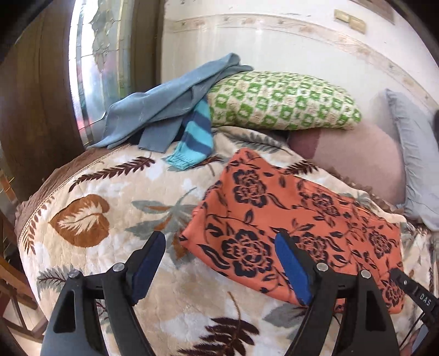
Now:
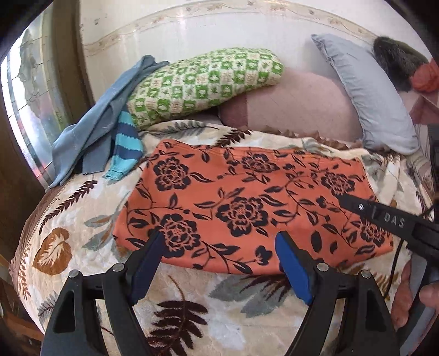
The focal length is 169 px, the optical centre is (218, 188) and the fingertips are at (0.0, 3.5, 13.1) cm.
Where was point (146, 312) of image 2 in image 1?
[197, 325]
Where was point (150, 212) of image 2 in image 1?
[226, 222]
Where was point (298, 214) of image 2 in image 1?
[350, 263]
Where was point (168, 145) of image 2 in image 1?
[249, 156]
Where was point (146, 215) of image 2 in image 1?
[222, 224]
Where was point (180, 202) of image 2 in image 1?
[256, 220]
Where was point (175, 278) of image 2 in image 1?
[235, 295]
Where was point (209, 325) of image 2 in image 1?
[255, 346]
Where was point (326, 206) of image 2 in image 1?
[368, 261]
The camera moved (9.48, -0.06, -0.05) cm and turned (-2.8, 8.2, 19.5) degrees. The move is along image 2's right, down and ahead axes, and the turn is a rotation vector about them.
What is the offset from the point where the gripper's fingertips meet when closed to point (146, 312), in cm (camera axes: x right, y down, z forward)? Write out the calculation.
In image 1: (197, 325)
Lens distortion: too large to triangulate
Depth ≈ 15.3 cm
Right of the camera ≈ -9.0 cm
Down from the camera ≈ 15.6 cm
From the fingertips = (right, down, depth) − fingertips = (-9.0, 15.6, 15.3) − (0.0, 3.5, 13.1) = (-9.0, 12.1, 2.2) cm
Would the fingertips close on that exact spot? no
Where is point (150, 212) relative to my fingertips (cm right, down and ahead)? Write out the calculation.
In image 1: (226, 222)
Lens distortion: too large to triangulate
Depth ≈ 24.2 cm
Right of the camera ≈ -10.5 cm
Down from the camera ≈ 3.7 cm
From the fingertips = (right, down, depth) − fingertips = (-10.5, 3.7, 24.2) − (0.0, 3.5, 13.1) = (-10.5, 0.2, 11.1) cm
Would the fingertips close on that exact spot? no
